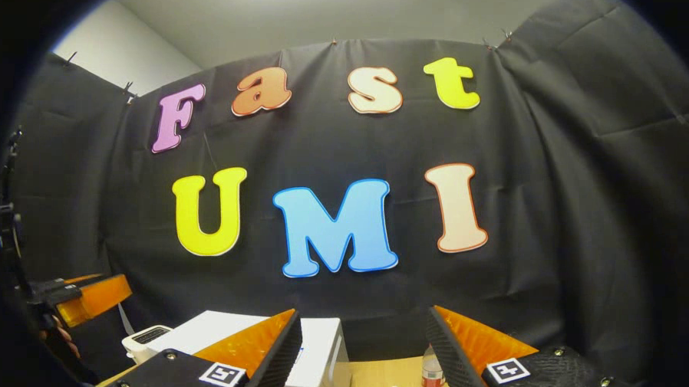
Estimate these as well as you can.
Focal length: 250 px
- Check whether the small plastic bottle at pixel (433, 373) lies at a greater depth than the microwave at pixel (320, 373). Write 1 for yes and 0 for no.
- 1
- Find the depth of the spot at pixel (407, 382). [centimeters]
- Around 44.3 cm
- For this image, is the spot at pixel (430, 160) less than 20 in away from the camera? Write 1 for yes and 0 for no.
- 0
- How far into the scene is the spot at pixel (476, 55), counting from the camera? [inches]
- Around 30.2 in
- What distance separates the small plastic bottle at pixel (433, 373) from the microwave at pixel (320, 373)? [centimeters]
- Around 28.0 cm
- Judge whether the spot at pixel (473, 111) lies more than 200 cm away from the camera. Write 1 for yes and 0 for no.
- 0
